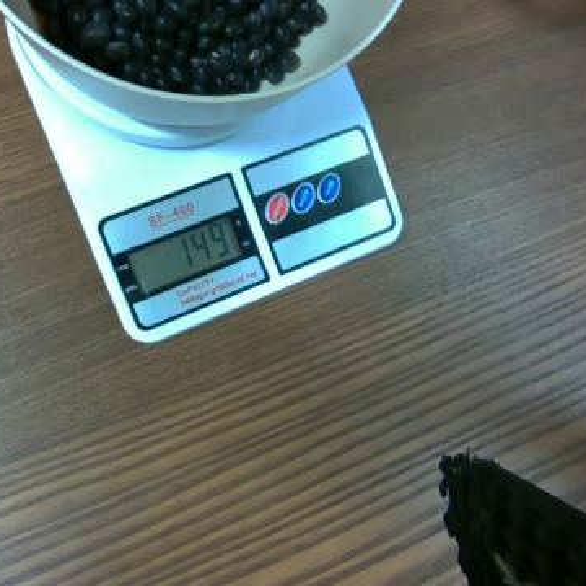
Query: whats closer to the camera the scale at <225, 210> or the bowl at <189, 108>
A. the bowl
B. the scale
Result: A
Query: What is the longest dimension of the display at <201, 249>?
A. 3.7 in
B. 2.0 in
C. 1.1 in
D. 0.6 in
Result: B
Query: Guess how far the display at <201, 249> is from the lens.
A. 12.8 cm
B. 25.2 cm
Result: B
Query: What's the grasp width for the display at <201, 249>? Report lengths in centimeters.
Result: 1.9 cm
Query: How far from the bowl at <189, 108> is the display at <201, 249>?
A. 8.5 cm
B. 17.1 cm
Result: A
